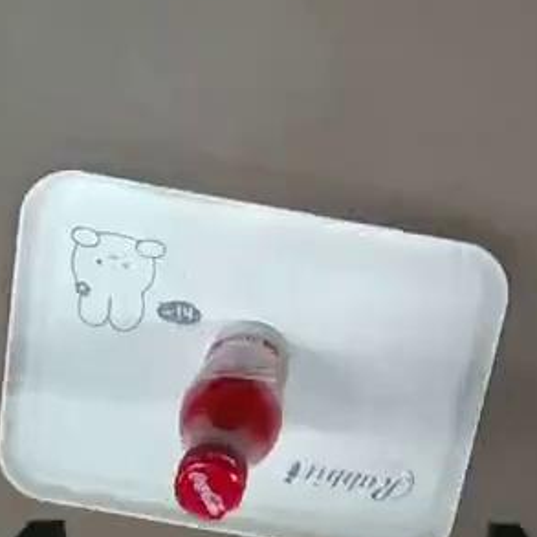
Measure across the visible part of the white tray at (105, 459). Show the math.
Real size ≈ 31.4 cm
Edges: (9, 328), (480, 410)
Size in the image = √((480 - 9)² + (410 - 328)²) = 478 px
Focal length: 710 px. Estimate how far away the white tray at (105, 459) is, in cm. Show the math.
Depth = focal length × real size / size in the image = 710 × 31.4 / 478 = 46.6 cm
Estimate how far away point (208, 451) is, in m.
0.296
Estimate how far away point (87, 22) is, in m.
0.425
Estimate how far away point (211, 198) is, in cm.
44.4
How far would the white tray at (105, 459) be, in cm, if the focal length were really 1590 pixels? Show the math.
Depth = focal length × real size / size in the image = 1590 × 31.4 / 478 = 104.4 cm
